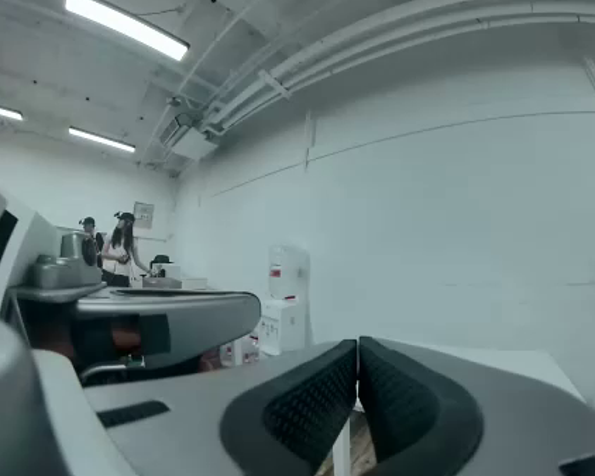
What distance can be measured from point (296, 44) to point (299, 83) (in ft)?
2.469

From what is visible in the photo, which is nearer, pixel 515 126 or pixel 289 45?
pixel 515 126

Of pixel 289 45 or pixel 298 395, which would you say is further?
pixel 289 45

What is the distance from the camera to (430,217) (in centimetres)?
115.3

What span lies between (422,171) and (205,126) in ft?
9.128

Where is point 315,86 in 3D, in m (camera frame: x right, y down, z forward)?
(0.114, -1.706, 2.128)

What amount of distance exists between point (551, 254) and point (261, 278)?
95.38 inches

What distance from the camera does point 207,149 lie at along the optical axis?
3402 millimetres

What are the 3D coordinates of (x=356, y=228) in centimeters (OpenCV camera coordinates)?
(43.0, -6.8, 154.7)

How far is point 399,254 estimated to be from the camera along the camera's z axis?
1285 millimetres

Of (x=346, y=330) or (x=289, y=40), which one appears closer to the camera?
(x=346, y=330)

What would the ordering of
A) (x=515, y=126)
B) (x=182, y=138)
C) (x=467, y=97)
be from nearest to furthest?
(x=515, y=126) < (x=467, y=97) < (x=182, y=138)

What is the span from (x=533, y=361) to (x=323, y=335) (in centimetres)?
144.3

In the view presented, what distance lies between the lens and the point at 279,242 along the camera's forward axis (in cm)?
215.5

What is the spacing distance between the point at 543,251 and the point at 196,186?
4.938 metres

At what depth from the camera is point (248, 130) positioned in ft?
9.821

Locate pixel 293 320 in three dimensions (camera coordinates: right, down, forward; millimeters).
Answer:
(-47, 667, 1710)

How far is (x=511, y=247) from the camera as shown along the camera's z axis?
79.2 cm

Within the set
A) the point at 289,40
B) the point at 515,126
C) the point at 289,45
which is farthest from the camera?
the point at 289,45

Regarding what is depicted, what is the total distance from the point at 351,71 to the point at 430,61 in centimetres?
82.0

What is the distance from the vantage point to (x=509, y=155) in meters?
0.806

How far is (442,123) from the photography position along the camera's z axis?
3.696ft

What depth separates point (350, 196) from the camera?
1.615 meters
